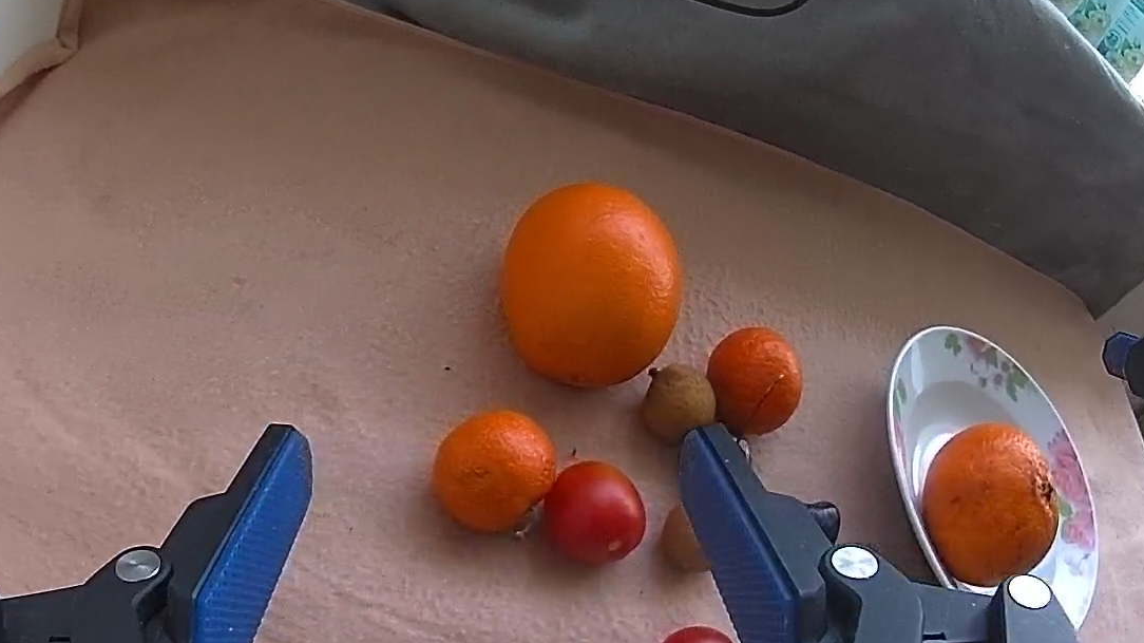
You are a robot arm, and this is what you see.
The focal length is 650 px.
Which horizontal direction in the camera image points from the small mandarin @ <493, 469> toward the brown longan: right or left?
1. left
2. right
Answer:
2
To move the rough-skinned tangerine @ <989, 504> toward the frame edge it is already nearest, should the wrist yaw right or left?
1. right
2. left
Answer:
2
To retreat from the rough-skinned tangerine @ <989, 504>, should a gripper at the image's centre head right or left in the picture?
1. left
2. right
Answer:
1
